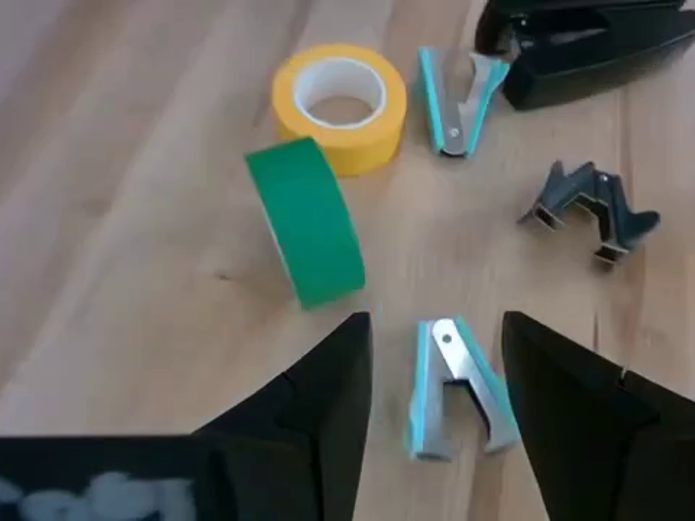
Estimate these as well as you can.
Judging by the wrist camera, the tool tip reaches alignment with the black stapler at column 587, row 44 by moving up.
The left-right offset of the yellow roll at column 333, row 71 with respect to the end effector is 4 centimeters left.
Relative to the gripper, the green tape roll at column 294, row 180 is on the left.
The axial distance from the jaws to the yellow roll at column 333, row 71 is 15 centimeters.
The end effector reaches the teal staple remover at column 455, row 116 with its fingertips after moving 1 centimeter right, 4 centimeters up and 14 centimeters forward.
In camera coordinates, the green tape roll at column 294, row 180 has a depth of 15 centimeters.
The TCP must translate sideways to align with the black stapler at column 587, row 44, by 8 centimeters right.
